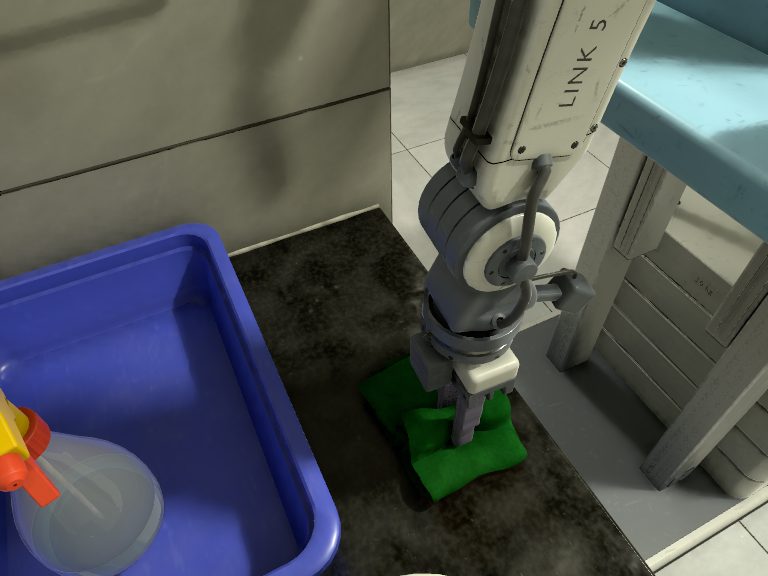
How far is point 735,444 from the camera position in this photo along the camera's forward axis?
1005mm

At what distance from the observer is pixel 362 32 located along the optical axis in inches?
22.93

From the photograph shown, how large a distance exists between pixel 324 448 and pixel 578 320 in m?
0.745

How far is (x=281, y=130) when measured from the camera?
61.8 cm

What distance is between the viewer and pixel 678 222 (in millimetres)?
993

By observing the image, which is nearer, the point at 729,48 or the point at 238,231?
the point at 729,48

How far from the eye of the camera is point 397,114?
2385 mm

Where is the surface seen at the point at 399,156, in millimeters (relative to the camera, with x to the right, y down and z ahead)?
(60, -511, 2185)

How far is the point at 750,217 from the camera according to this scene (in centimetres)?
44.4

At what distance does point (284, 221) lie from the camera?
707 mm

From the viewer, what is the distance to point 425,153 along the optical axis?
2.194 meters

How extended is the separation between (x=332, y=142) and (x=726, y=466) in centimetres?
94.0

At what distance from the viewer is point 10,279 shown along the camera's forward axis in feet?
1.848

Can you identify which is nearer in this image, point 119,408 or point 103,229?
point 119,408

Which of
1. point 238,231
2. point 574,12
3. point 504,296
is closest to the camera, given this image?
point 574,12

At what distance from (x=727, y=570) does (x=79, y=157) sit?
1.401 metres

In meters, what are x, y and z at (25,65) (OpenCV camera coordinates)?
(-0.299, -0.185, 0.469)

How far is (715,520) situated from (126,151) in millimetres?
1142

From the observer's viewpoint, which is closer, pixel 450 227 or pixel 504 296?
pixel 450 227

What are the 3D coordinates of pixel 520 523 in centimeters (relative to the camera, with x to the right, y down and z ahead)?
(11.7, 20.1, 48.1)

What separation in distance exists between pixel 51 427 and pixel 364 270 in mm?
364

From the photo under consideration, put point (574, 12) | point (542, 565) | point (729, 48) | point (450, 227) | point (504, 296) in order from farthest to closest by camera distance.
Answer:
point (729, 48) → point (542, 565) → point (504, 296) → point (450, 227) → point (574, 12)

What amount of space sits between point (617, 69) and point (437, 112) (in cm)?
223.4
